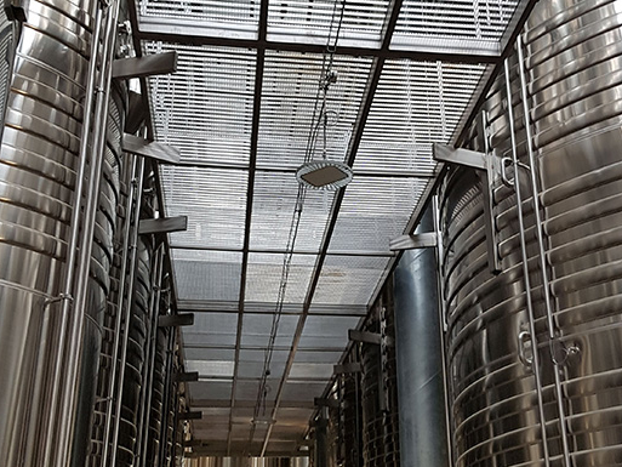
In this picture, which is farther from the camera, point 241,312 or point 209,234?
point 241,312

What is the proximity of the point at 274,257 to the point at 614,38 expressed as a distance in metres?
6.15

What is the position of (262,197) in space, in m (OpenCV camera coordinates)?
(-0.53, -0.40, 9.10)

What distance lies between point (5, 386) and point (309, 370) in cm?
1285

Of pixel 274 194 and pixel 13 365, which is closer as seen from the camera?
pixel 13 365

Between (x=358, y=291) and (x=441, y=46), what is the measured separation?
6023 mm

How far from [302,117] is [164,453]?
596 centimetres

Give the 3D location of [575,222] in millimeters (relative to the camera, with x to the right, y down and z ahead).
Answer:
(1647, -68, 5203)

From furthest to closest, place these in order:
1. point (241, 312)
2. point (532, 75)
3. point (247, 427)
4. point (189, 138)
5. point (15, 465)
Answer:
point (247, 427) > point (241, 312) > point (189, 138) > point (532, 75) > point (15, 465)

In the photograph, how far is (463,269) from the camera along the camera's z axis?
6.88 meters

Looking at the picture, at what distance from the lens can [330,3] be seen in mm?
6234

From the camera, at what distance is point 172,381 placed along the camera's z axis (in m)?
12.8

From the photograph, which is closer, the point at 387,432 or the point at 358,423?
the point at 387,432

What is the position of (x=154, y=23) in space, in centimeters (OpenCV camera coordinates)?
(-119, -159, 637)

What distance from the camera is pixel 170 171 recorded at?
8721 mm

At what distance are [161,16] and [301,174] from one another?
174cm

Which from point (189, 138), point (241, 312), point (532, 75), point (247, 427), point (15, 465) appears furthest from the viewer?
point (247, 427)

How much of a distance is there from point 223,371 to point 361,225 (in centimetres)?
807

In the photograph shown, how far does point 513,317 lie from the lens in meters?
5.74

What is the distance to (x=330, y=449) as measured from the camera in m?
17.1

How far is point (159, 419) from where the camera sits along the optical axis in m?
10.1

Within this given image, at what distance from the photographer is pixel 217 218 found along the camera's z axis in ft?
31.9

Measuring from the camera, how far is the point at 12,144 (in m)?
4.71
